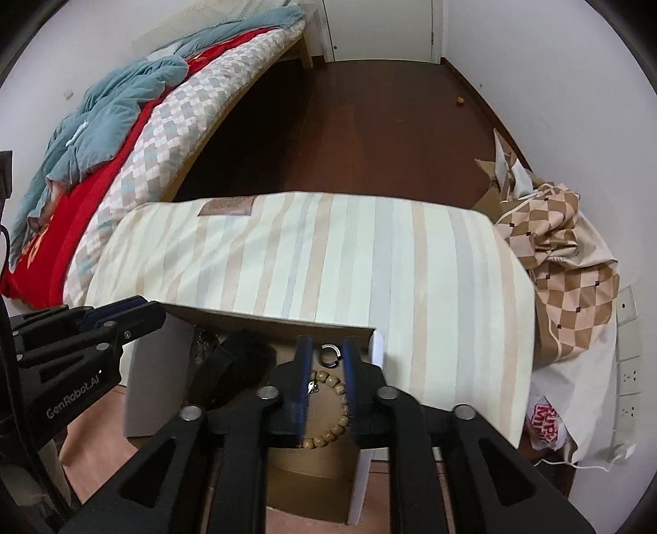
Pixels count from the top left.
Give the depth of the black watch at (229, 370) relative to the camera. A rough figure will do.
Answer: 16 cm
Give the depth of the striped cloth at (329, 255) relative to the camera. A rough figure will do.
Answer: 23 cm
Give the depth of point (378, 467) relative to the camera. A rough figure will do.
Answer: 16 cm
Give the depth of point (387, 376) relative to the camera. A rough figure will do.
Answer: 19 cm
